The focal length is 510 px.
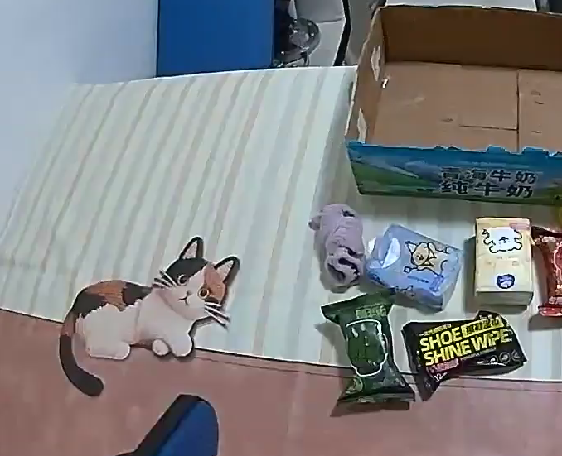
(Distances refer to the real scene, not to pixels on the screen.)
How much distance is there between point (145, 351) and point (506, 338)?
0.45 m

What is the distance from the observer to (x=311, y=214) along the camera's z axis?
66.0 cm

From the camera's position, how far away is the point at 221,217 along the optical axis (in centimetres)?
70.0

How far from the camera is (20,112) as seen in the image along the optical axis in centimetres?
83.6

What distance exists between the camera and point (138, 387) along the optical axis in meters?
0.62

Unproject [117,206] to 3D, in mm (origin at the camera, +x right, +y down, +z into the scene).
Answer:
(-259, -34, 766)

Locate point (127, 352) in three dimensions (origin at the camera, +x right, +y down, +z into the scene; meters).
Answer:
(-0.212, 0.158, 0.645)

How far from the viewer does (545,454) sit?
1.444 feet

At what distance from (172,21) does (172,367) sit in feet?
2.92

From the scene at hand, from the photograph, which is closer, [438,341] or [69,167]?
[438,341]

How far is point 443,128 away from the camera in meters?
0.67

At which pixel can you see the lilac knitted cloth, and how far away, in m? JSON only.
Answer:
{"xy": [338, 244], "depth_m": 0.584}

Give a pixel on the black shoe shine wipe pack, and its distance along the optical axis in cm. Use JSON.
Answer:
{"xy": [467, 343], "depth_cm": 50.2}

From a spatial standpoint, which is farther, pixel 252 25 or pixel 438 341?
pixel 252 25

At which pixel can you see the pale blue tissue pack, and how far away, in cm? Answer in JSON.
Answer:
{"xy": [413, 265], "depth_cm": 55.4}

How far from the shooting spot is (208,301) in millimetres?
644

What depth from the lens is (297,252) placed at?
25.22 inches

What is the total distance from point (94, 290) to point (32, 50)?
47.3cm

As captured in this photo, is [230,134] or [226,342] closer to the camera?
[226,342]

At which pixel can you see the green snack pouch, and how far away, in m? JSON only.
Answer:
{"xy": [367, 350], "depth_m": 0.522}

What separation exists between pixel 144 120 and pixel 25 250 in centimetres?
29.7

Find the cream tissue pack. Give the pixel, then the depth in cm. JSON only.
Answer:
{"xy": [504, 265], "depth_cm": 51.2}
